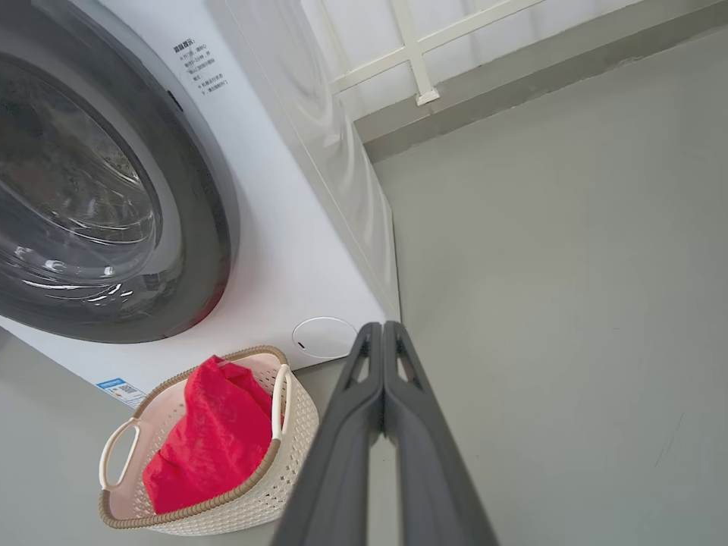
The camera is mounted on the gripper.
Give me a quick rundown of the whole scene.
A white front-loading washing machine stands on a plain grey floor, with a light-coloured basket holding red fabric in front of it. A cream railing runs along the wall at the top, and the dark gripper jaws come in from the bottom. The floor on the right is clear.
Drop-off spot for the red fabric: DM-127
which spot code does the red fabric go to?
DM-127
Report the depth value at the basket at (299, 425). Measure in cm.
Close to 48.9 cm.
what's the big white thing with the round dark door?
A front-loading washing machine
